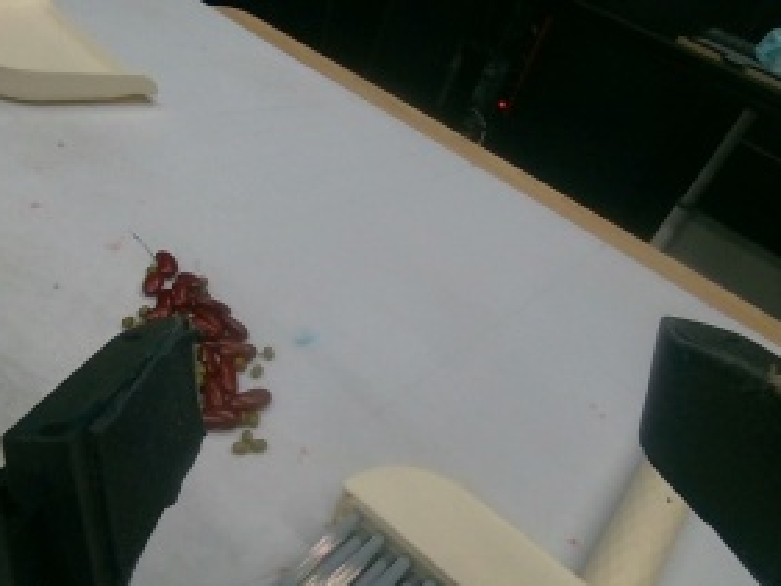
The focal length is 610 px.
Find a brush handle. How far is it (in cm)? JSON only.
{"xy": [632, 551], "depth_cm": 21.7}
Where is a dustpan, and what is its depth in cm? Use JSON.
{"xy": [12, 45], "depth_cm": 38.9}
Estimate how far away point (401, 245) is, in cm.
34.4
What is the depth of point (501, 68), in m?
1.878
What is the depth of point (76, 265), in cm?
25.0
